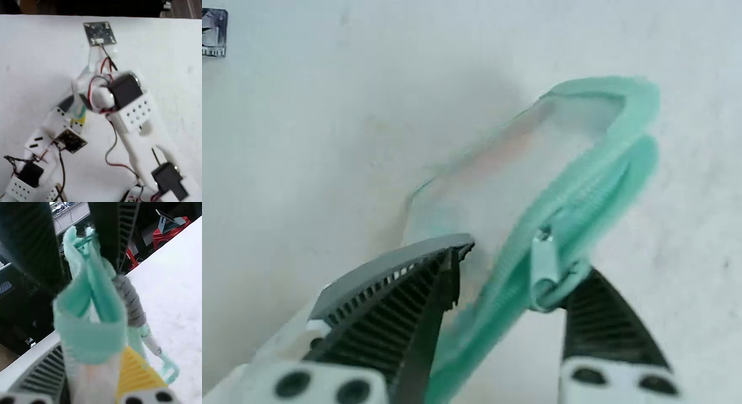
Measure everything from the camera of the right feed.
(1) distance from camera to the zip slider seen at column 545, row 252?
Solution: 11.0 centimetres
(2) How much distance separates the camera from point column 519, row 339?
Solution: 29.9 centimetres
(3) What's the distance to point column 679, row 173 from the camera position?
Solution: 29.2 centimetres
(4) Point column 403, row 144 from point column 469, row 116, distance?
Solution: 6.4 centimetres
